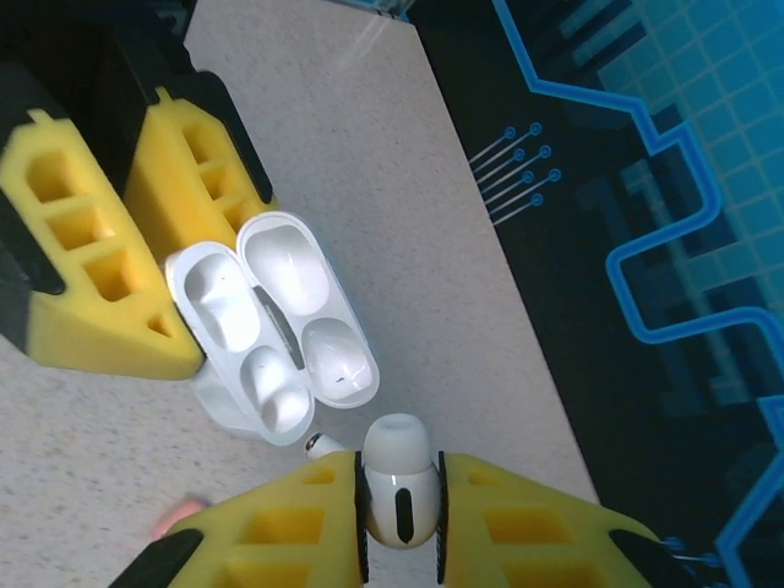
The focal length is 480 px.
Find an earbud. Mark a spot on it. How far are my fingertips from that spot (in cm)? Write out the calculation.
Where the fingertips would meet: at (400, 477), depth: about 9.3 cm
Earbud: at (401, 474), depth: about 8.2 cm
Forward = object depth - fingertip depth = 8.2 - 9.3 = -1.1 cm
Right of the fingertips: about 0.0 cm
Down from the fingertips: about -0.4 cm
Straight-line distance = sqrt(forward^2 + right^2 + down^2) = sqrt((-1.1)^2 + 0.0^2 + (-0.4)^2) = 1.2 cm
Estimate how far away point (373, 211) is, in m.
0.619
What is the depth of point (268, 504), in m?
0.070
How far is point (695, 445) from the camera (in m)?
0.589
